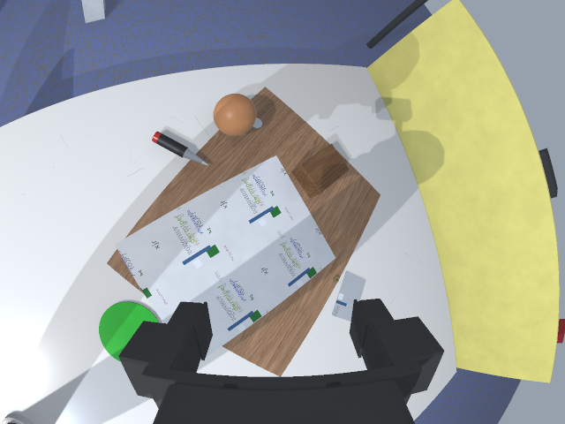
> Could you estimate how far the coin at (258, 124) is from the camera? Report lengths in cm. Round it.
44 cm.
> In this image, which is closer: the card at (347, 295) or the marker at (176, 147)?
Going with the marker.
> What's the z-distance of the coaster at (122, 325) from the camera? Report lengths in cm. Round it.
Maybe 30 cm.
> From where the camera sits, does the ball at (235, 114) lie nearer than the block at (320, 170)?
Yes.
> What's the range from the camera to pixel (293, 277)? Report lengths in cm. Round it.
Depth: 42 cm.
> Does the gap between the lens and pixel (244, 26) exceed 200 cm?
No.
